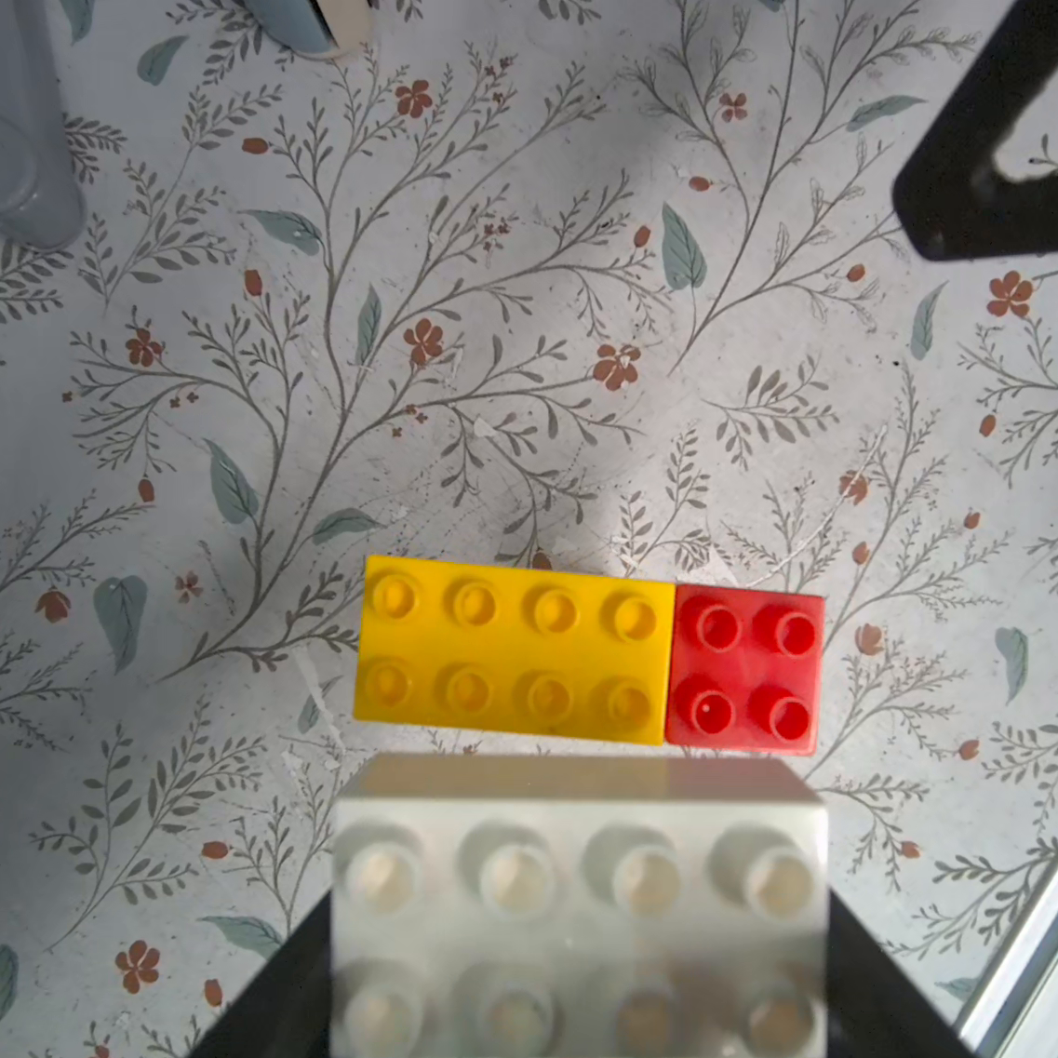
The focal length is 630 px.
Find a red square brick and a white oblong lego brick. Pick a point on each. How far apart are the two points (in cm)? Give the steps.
Red square brick: at (743, 672), depth ≈ 13.0 cm
White oblong lego brick: at (580, 802), depth ≈ 7.9 cm
Difference across the image ≈ 3.5 cm
Depth difference = 13.0 − 7.9 = 5.1 cm
Straight-line distance = √(difference across the image² + depth difference²) = √(3.5² + 5.1²) = 6.2 cm
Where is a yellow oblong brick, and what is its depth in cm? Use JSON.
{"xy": [510, 662], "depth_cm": 12.7}
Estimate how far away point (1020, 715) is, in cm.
25.1
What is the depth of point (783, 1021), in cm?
7.8
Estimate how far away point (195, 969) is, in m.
0.234
